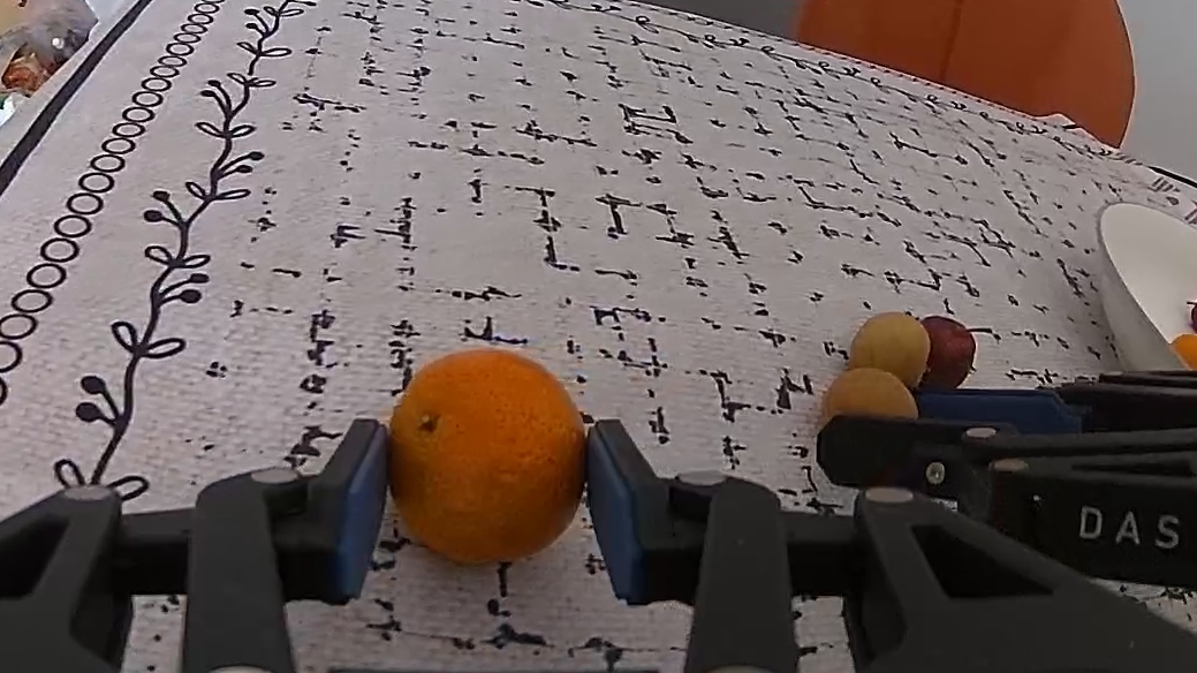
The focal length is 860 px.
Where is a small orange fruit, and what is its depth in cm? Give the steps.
Location: (484, 426)
Endpoints: (487, 349), (487, 562)
Span in pixels = 562 - 349 = 213 px
True span ≈ 3.9 cm
Depth = focal length * true span / span in pixels = 860 * 3.9 / 213 = 15.7 cm
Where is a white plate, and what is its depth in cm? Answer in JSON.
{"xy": [1156, 261], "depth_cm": 33.9}
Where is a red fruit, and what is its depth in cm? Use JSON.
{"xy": [951, 343], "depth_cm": 24.7}
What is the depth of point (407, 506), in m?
0.151
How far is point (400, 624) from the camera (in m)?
0.155
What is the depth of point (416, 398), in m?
0.155
